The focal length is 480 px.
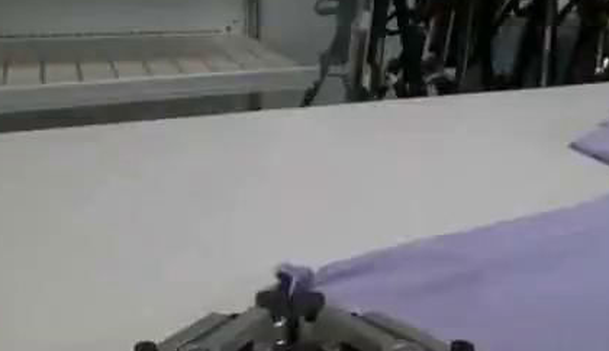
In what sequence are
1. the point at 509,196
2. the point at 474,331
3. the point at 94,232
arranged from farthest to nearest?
the point at 509,196, the point at 94,232, the point at 474,331

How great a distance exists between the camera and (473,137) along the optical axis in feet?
1.518

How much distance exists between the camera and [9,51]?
85.6 cm

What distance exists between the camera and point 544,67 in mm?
1341

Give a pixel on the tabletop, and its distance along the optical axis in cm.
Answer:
(12, 244), 24.7 cm

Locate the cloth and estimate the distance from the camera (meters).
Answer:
(518,316), 0.235 meters

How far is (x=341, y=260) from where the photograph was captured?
0.261 metres

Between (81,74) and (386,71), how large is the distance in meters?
0.669

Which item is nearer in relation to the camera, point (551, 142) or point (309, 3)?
point (551, 142)

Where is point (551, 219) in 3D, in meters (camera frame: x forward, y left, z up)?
(0.324, -0.159, -0.029)

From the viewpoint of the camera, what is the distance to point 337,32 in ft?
4.102

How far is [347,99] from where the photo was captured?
0.875 m

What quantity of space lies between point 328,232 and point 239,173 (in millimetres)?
94

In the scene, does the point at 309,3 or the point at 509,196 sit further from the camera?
the point at 309,3

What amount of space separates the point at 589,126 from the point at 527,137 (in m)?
0.091

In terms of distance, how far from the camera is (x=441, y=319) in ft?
0.746

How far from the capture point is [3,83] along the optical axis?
27.98 inches

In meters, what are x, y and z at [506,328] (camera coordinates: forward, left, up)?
(0.227, -0.092, -0.070)

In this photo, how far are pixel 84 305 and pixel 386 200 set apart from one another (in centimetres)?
20.2
